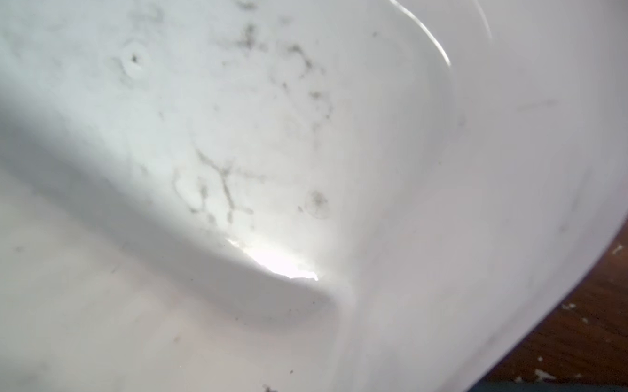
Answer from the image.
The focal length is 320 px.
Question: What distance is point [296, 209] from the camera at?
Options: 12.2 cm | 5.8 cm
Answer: 12.2 cm

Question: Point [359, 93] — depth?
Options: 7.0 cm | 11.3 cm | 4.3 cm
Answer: 11.3 cm

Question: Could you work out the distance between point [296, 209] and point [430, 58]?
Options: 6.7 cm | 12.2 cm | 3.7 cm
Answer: 6.7 cm

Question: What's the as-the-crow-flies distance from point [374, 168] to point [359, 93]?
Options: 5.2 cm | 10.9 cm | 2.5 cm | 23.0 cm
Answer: 2.5 cm

